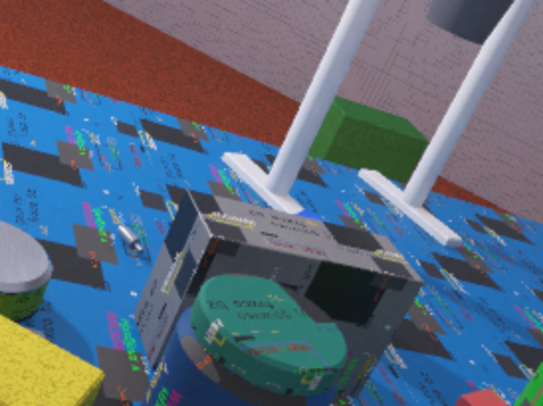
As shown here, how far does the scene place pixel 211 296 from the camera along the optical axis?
0.37 m

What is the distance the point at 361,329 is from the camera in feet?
2.00

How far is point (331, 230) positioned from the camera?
2.031 ft

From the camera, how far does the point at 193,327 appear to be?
1.210 ft

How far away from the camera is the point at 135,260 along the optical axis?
68.7 centimetres

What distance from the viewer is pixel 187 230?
1.843 ft

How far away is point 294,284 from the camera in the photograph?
56.9 centimetres
